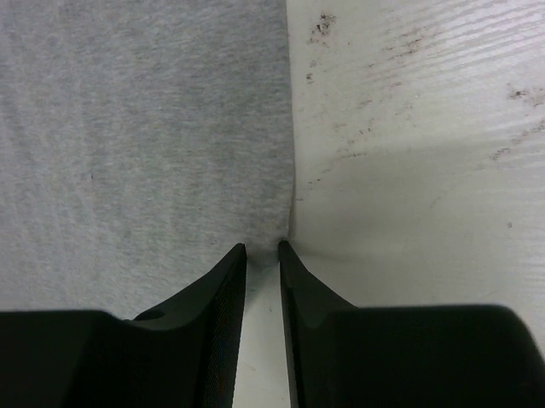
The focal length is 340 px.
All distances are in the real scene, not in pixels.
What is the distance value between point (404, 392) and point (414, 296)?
112 mm

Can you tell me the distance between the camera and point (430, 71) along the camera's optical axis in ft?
0.362

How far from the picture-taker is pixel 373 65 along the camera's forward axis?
0.118 metres

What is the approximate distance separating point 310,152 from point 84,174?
151 mm

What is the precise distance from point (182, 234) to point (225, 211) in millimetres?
33

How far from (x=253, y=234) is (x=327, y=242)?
0.119 ft

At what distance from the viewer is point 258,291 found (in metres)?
0.165

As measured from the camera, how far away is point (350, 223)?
0.135m

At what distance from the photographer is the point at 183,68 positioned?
0.156 meters

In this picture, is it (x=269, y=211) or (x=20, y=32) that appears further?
(x=20, y=32)

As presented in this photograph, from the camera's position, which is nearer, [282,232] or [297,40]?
[297,40]

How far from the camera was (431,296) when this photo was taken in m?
0.127

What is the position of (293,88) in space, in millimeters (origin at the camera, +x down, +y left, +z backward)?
(-46, -8, -133)

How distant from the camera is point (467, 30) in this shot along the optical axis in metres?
0.103

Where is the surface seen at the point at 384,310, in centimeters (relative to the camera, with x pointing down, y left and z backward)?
(1.1, -1.1, -3.3)

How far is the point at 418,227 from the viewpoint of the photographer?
123 millimetres

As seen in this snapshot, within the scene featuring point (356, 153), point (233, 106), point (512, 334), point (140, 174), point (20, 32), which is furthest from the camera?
point (20, 32)

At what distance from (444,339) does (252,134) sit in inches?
4.95

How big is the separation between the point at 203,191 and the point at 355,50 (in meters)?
0.093

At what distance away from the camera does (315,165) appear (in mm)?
137

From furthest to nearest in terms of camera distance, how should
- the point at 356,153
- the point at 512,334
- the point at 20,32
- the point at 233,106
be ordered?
the point at 20,32 > the point at 233,106 > the point at 356,153 > the point at 512,334

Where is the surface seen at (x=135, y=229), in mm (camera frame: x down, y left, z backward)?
(15, 81, -198)

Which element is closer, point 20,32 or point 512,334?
point 512,334
